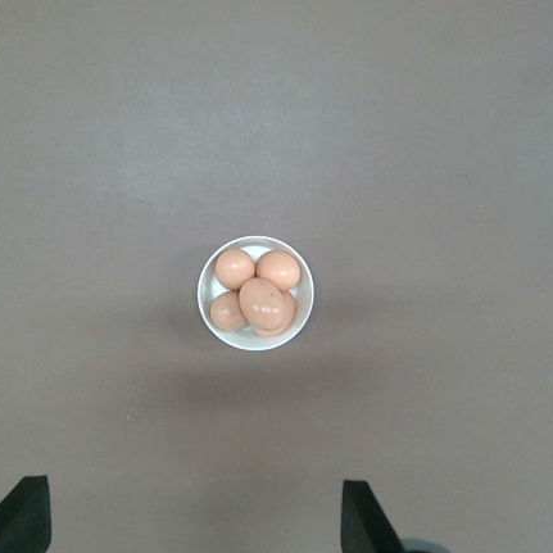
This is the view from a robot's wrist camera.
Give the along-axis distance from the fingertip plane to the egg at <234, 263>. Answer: ~35 centimeters.
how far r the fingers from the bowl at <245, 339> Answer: ~37 centimeters.
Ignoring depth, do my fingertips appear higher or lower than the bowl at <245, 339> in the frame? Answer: Lower.
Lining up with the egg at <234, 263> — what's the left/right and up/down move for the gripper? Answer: 2 centimeters right, 7 centimeters up.
